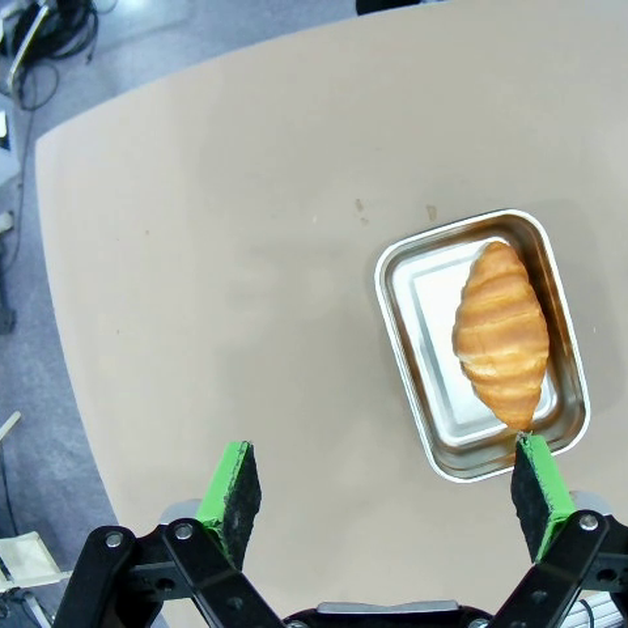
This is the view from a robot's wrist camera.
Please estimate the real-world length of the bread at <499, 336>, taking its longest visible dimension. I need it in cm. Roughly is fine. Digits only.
12
